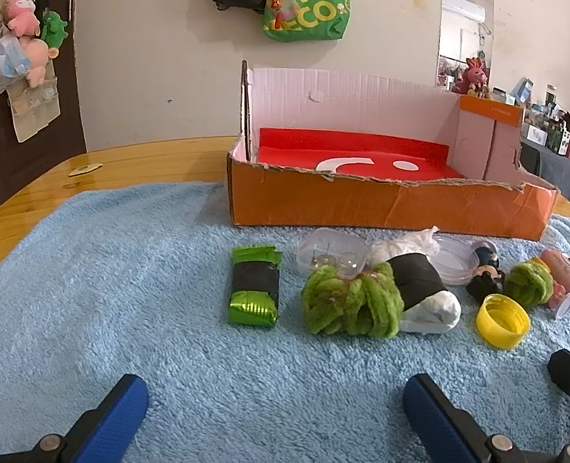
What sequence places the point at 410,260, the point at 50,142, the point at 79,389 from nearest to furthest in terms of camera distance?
the point at 79,389
the point at 410,260
the point at 50,142

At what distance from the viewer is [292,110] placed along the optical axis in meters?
0.373

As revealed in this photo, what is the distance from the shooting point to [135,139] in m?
1.438

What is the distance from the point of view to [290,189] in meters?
0.193

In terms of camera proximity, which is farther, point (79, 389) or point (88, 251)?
point (88, 251)

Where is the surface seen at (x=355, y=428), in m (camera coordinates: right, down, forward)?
(0.026, 0.069, 0.092)

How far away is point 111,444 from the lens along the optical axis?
0.064 metres

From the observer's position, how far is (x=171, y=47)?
1.208m

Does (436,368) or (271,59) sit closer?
(436,368)

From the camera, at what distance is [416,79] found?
1233 mm

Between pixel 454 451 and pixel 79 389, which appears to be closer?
pixel 454 451

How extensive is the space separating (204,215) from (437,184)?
168mm

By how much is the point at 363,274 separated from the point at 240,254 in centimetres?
7.4

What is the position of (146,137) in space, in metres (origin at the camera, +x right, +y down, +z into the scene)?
(-0.697, -0.511, 1.435)

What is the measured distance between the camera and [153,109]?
136.2cm

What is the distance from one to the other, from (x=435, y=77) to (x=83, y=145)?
1.830 metres

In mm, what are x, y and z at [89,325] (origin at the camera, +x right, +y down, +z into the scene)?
(-101, 44, 131)

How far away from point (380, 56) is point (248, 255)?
4.581 feet

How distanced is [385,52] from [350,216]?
1.344 meters

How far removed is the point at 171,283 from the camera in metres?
0.161

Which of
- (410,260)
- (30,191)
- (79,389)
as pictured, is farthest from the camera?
(30,191)

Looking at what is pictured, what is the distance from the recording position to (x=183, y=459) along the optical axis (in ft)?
0.259

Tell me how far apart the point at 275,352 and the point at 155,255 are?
0.107m
